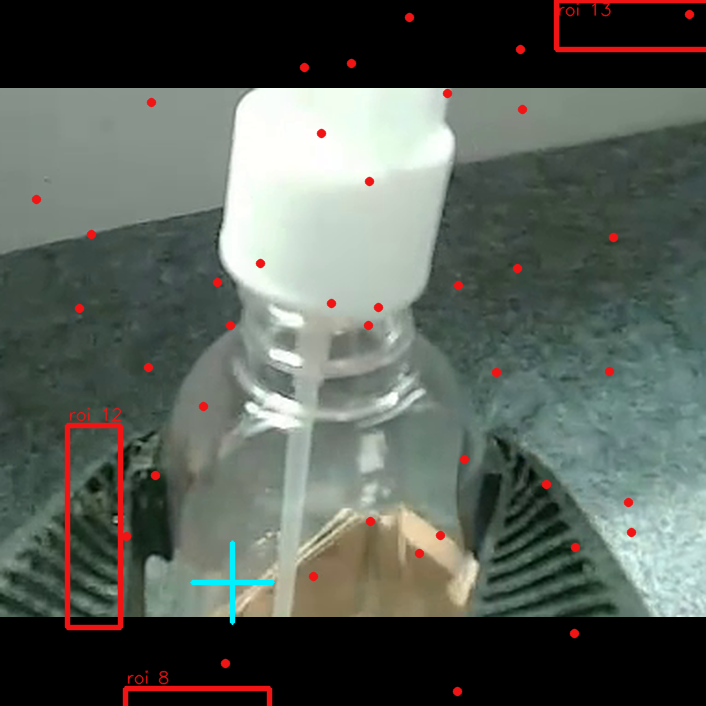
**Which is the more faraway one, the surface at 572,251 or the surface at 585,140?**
surface at 585,140

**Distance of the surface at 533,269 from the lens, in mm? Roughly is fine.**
278

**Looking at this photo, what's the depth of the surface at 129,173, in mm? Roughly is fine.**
274

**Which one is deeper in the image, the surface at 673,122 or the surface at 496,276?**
surface at 673,122

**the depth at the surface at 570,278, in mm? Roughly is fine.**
276

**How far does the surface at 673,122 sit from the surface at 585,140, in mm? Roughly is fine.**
41

